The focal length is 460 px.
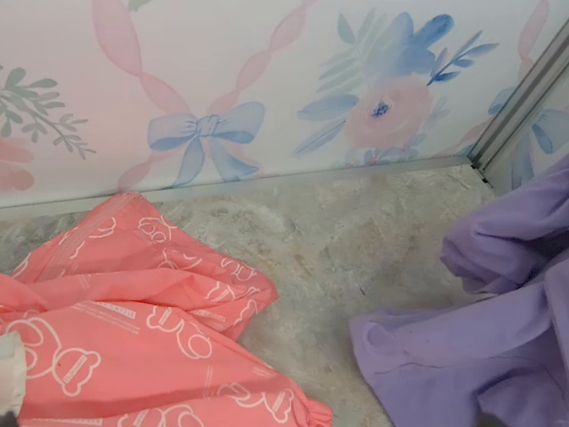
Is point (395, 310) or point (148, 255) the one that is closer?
point (148, 255)

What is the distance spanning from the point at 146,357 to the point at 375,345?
0.21m

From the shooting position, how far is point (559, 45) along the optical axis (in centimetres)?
67.6

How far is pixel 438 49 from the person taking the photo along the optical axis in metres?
0.60

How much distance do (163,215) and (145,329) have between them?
18.9cm

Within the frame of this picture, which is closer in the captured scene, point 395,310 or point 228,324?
point 228,324

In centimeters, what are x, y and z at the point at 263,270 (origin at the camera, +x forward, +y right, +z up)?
(52.6, -2.6, -5.9)

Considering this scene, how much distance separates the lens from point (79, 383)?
32.1 cm

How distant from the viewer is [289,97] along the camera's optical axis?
0.55 metres

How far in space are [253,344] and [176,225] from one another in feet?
0.50

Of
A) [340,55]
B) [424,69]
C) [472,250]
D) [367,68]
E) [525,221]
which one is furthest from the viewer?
[424,69]

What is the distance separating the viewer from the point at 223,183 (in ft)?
1.99

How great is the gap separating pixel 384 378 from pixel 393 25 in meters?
0.36

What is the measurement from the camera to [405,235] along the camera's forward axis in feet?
2.07

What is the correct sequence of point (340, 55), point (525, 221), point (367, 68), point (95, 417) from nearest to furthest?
1. point (95, 417)
2. point (525, 221)
3. point (340, 55)
4. point (367, 68)

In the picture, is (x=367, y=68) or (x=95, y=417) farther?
(x=367, y=68)

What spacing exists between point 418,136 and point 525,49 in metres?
0.18

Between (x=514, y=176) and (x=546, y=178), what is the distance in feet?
1.36

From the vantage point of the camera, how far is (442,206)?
2.265 ft

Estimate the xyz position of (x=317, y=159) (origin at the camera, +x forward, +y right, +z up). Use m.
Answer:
(0.666, 0.045, 0.073)

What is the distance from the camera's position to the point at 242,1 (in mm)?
431

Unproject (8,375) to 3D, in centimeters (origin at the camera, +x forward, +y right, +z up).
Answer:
(29.1, -17.9, -9.7)

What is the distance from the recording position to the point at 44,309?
340 mm
